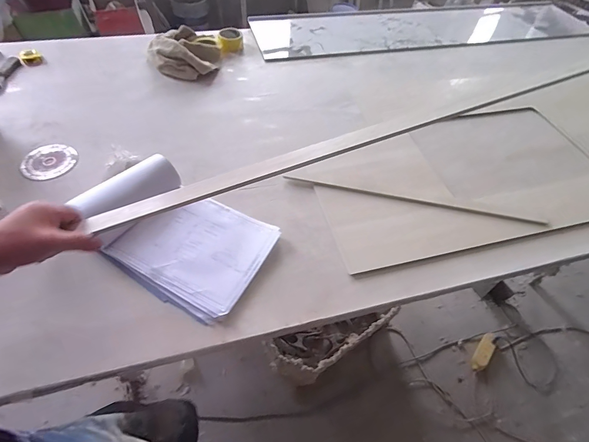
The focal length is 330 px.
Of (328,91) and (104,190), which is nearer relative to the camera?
(104,190)

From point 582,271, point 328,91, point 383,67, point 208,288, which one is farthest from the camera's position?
point 582,271

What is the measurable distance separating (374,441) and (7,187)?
144.9 centimetres

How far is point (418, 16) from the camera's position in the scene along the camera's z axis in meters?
1.376

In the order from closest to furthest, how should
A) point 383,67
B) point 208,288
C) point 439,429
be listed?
point 208,288 → point 383,67 → point 439,429

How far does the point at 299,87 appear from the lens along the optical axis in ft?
3.473

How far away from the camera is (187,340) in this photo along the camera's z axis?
23.33 inches

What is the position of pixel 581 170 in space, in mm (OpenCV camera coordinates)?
(780, -138, 907)

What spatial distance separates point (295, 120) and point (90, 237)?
0.669 m

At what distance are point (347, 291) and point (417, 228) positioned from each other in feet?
0.754

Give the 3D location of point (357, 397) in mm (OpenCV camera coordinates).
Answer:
(260, 732, 1389)

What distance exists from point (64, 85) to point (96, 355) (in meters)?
0.904

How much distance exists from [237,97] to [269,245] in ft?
1.870

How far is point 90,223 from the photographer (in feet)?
1.516

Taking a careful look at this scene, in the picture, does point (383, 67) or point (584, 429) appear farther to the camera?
point (584, 429)

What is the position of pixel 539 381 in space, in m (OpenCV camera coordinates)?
(1.048, 0.685, 1.429)

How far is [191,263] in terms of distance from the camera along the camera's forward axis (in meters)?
0.678

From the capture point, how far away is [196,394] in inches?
53.23

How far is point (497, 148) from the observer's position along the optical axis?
0.925m

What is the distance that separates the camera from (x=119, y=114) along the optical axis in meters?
0.975

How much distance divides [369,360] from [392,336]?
155mm

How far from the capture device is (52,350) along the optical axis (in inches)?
22.05
